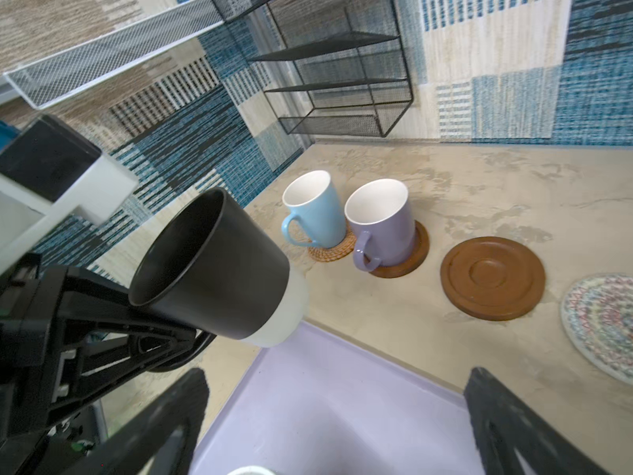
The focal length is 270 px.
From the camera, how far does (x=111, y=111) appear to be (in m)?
0.573

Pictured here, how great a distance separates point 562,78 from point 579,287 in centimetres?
32.0

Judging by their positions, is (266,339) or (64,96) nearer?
(266,339)

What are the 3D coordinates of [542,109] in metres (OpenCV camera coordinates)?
(0.381, -0.201, 0.418)

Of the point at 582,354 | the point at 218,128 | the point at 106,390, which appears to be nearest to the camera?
the point at 106,390

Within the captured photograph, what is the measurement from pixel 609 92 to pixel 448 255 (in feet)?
1.084

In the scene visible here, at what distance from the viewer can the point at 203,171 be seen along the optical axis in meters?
0.711

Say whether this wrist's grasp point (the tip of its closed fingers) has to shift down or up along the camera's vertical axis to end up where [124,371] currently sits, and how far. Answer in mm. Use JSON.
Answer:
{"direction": "down", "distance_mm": 30}

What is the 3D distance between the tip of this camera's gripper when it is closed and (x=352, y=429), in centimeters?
22.4

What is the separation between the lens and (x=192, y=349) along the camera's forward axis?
0.211 meters

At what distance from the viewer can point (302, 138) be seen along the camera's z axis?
2.890ft

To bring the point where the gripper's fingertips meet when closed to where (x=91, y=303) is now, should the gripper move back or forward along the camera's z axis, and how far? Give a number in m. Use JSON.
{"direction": "forward", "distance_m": 0.068}

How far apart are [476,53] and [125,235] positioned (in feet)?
2.579

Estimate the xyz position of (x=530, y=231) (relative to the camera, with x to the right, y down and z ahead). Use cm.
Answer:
(28.0, -0.7, 32.7)

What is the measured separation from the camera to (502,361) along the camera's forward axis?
9.94 inches

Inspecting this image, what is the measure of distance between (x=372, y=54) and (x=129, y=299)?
0.595 m

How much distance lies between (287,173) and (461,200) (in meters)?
0.476

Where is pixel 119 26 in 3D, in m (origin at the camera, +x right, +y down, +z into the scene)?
(-0.378, -0.383, 0.543)

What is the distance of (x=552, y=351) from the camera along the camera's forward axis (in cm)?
24.0

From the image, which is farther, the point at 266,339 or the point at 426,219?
the point at 426,219

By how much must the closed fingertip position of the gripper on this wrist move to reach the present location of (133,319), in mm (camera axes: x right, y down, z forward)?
(-117, -2, 79)

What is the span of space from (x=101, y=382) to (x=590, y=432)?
352mm

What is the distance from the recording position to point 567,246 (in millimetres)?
294

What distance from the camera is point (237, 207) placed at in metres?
0.187

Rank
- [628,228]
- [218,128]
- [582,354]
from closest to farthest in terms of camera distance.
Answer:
[582,354]
[628,228]
[218,128]

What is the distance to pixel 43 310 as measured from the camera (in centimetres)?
14.0

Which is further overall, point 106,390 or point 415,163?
point 415,163
